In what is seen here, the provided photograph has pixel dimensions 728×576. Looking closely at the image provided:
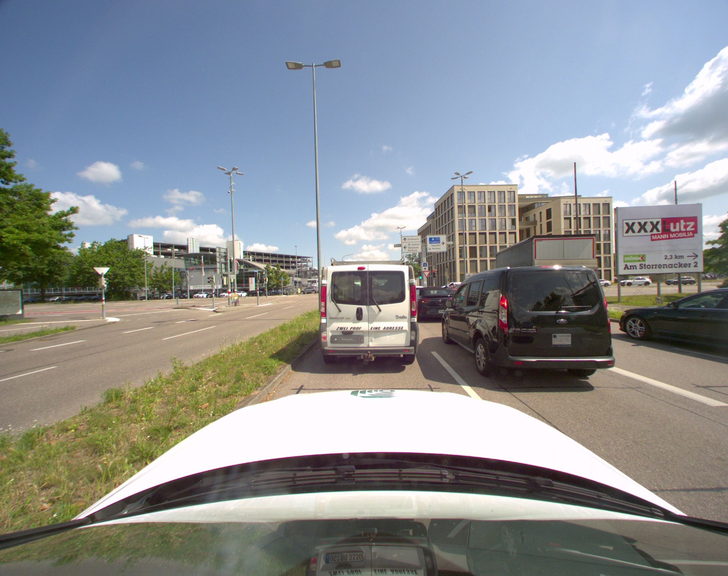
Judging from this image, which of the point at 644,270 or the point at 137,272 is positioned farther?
the point at 137,272

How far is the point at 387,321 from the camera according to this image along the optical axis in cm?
497

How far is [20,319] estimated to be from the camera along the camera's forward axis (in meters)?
20.5

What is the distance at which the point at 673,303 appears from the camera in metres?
6.68

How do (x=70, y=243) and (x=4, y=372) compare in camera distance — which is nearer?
(x=4, y=372)

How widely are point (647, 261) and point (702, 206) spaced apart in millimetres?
4620

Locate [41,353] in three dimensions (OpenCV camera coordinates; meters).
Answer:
(-9.25, 1.87, 7.69)

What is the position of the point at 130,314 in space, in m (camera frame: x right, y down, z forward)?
(-22.85, 2.62, 26.06)

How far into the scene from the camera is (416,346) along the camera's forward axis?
196 inches

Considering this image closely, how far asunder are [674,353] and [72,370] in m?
12.8

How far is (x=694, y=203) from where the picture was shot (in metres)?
16.9

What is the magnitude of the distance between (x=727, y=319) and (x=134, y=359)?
12.9m

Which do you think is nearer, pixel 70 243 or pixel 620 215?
pixel 620 215

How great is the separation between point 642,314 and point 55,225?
35747 millimetres

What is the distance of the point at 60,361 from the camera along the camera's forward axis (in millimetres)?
6674

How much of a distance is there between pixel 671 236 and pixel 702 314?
16.4 m

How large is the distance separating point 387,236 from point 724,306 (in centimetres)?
2398

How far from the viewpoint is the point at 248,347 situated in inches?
245

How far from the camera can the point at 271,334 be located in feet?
26.4

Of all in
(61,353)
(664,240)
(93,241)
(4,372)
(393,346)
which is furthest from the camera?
(93,241)

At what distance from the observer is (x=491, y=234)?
233ft

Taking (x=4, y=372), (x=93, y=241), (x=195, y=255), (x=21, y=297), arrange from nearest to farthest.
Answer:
(x=4, y=372) < (x=21, y=297) < (x=93, y=241) < (x=195, y=255)

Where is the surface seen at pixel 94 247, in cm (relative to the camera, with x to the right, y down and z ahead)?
(-5761, -805, 5714)
